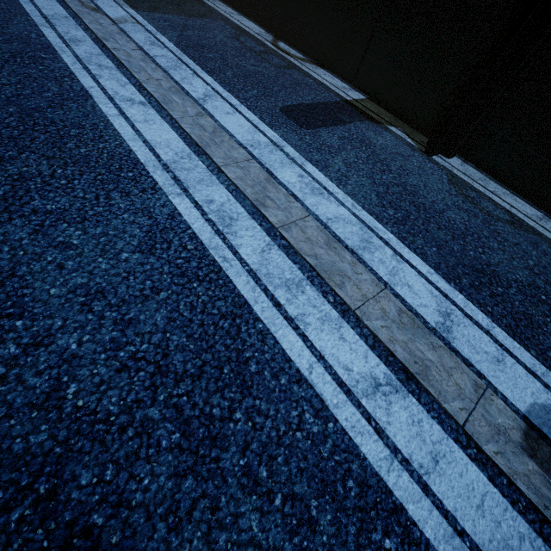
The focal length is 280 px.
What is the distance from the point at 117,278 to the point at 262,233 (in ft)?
4.94

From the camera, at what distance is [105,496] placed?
155 centimetres

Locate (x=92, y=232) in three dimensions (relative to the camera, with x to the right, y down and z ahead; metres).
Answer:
(-1.71, -0.40, 2.57)

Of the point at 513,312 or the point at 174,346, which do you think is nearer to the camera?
the point at 174,346

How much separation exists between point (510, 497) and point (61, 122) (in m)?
5.84

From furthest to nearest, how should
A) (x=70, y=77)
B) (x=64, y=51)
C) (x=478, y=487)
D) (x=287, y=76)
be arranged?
1. (x=287, y=76)
2. (x=64, y=51)
3. (x=70, y=77)
4. (x=478, y=487)

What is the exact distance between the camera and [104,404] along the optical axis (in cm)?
180

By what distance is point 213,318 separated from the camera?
2.33 metres

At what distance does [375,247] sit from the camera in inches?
133

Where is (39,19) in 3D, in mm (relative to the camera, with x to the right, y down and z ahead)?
(-4353, -4717, 5074)

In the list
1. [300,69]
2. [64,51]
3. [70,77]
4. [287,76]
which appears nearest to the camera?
[70,77]

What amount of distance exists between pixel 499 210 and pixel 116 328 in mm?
5904

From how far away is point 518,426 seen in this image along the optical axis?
2359 mm

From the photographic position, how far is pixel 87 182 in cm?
293

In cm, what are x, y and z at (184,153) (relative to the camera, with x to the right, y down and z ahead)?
(-121, -162, 366)

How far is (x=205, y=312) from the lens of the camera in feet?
7.72

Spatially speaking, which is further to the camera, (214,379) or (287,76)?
(287,76)

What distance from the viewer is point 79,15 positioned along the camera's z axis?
558cm

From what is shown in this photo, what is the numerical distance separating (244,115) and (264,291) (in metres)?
3.53

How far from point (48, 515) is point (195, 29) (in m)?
9.08

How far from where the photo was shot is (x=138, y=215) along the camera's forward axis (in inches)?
111

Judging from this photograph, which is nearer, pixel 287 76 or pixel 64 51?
pixel 64 51

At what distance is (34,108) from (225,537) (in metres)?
4.91
